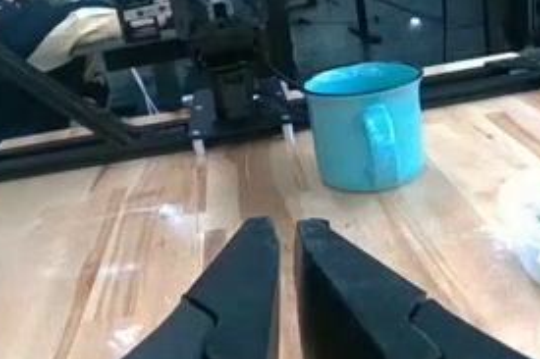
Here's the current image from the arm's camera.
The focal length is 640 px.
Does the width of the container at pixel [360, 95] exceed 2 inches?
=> yes
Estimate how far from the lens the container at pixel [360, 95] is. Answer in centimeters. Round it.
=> 54 centimeters
